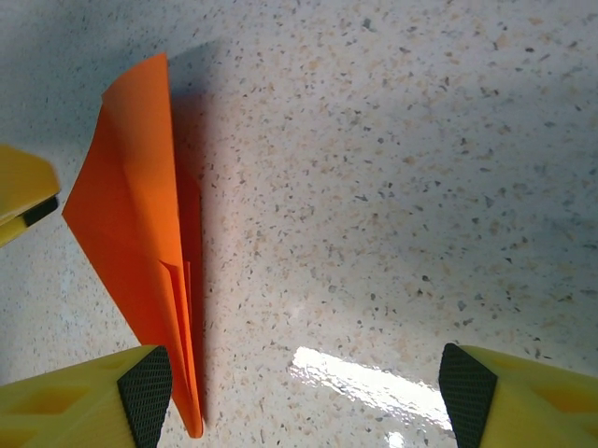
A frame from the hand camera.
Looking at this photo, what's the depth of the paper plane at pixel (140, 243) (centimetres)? Its depth is about 20.0 cm.
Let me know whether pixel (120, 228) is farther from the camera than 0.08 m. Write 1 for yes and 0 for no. 1
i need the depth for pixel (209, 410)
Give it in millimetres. Estimated at 190 mm.
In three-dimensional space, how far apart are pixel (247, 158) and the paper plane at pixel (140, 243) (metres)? Looks like 0.078 m.
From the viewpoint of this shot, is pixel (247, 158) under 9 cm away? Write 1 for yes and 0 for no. 0
